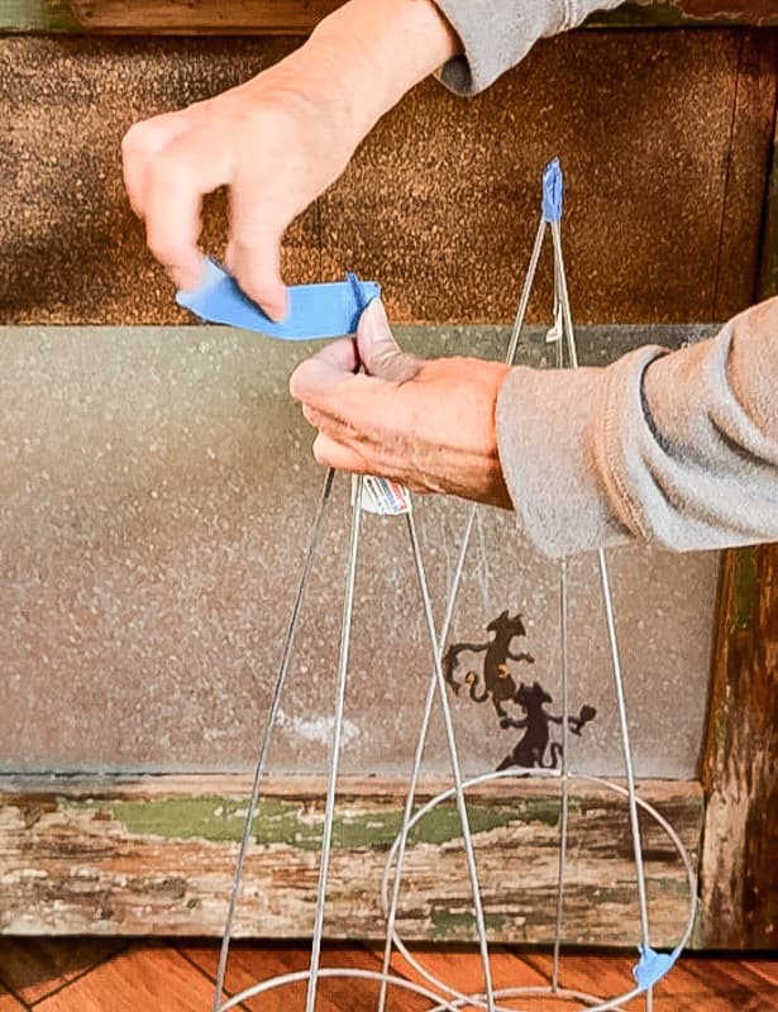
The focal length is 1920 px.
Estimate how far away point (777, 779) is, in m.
1.688
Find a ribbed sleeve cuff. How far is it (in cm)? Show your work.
Pixel: (563, 454)
Opposite edges: (561, 371), (568, 553)
Size in pixels = sqrt((568 - 561)**2 + (553 - 371)**2) = 182 px
True size ~ 10.5 cm
Distance from the camera = focal length * true size / size in pixels = 1920 * 10.5 / 182 = 110.8 cm
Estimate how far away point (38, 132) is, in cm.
146.6
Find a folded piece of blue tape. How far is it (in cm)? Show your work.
Pixel: (302, 305)
Opposite edges: (176, 300), (376, 297)
Size in pixels = sqrt((376 - 176)**2 + (300 - 297)**2) = 200 px
True size ~ 12.2 cm
Distance from the camera = focal length * true size / size in pixels = 1920 * 12.2 / 200 = 117.1 cm
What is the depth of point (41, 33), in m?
1.428
